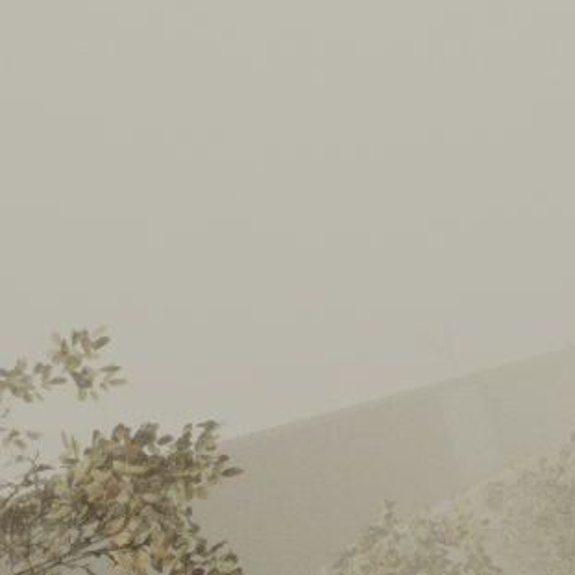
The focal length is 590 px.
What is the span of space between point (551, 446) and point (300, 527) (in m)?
14.9

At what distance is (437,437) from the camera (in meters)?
21.6

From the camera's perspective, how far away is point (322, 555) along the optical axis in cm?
1750

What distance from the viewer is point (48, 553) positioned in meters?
5.62

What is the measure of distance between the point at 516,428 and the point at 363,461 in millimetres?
8958

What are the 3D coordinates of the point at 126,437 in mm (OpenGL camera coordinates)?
(-1204, -1162, -5124)

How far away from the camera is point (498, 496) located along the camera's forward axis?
563 inches

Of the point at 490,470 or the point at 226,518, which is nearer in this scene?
the point at 226,518

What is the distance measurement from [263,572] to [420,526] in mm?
6759

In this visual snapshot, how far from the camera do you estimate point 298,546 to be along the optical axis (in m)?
17.2

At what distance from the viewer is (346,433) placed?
19319mm

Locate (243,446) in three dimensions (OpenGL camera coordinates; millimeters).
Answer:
(-997, -4273, -17102)

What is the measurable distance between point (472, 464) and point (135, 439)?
956 inches

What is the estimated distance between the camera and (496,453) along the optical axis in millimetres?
27290

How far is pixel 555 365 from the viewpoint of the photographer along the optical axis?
2800 centimetres

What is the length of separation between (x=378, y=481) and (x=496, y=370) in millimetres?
9210

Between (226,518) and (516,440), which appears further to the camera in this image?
(516,440)

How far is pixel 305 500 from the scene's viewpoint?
1775 cm

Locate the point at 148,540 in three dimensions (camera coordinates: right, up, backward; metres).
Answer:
(-0.81, -1.56, -4.07)

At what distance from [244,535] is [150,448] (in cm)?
1219
